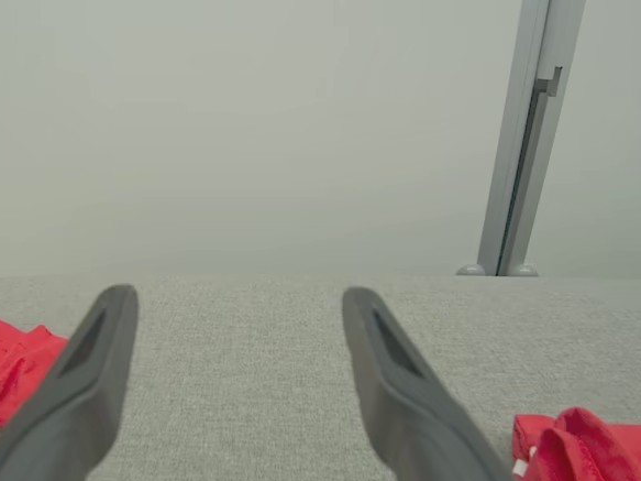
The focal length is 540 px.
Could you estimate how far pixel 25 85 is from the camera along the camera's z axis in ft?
2.196

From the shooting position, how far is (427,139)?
711 mm

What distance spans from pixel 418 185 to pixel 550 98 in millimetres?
185

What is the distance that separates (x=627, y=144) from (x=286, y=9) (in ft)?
1.496

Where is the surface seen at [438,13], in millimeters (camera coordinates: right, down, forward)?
(136, -263, 654)

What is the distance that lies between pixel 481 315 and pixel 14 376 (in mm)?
310

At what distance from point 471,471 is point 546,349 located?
0.316 m

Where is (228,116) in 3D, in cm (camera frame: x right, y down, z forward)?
(-11.7, -16.0, 69.2)

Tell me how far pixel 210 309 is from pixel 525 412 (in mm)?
221

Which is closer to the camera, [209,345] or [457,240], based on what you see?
[209,345]

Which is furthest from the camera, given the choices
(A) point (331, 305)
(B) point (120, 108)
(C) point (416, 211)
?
(C) point (416, 211)

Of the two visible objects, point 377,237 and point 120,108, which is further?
point 377,237

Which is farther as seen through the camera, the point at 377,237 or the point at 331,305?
the point at 377,237

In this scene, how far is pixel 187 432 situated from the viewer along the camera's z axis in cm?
27.3

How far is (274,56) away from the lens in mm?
666

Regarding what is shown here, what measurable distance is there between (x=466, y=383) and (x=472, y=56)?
476mm

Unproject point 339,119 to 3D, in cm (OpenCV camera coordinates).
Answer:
(2.4, -15.3, 69.8)

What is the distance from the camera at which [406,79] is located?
681 mm

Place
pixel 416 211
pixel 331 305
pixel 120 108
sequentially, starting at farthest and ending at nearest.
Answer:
1. pixel 416 211
2. pixel 120 108
3. pixel 331 305

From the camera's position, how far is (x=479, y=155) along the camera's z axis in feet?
2.367

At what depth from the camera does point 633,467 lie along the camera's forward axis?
20.1cm

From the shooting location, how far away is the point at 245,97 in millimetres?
684

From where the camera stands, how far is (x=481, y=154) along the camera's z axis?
0.721 m
